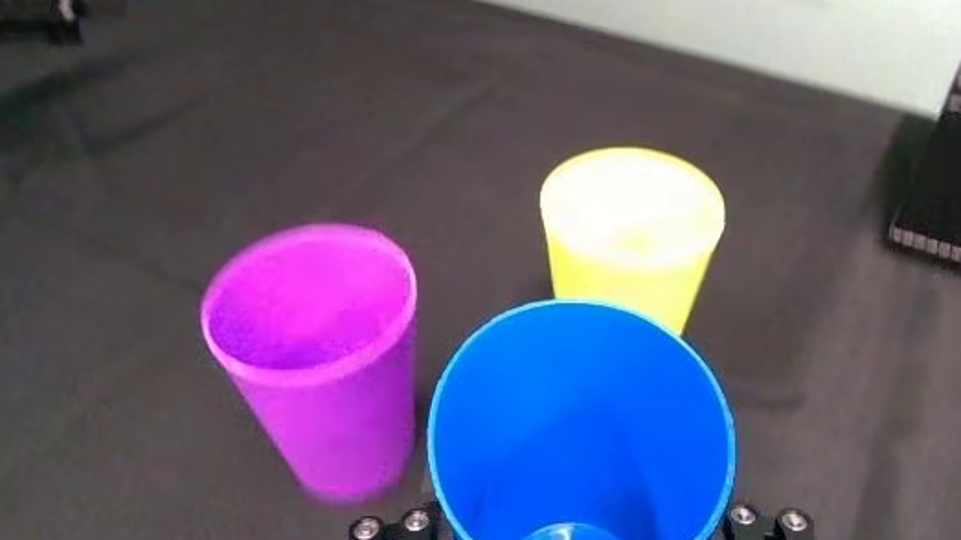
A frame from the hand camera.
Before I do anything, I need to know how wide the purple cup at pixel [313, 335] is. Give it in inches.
Just about 2.2 in.

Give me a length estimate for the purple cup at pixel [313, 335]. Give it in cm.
It's about 9.2 cm long.

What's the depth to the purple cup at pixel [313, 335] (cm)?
It's 26.2 cm away.

